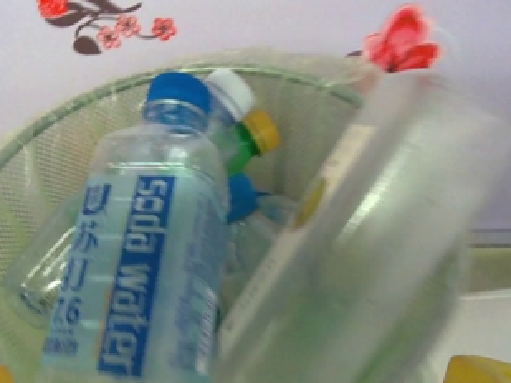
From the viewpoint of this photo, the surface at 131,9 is 37.5 cm away.
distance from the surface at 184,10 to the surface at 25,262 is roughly 25.1 cm
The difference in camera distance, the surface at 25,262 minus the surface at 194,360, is 9.7 cm.
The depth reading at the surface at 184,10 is 37.7 cm.
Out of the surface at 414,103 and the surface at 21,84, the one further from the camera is the surface at 21,84.
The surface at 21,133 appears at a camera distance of 26.2 cm.
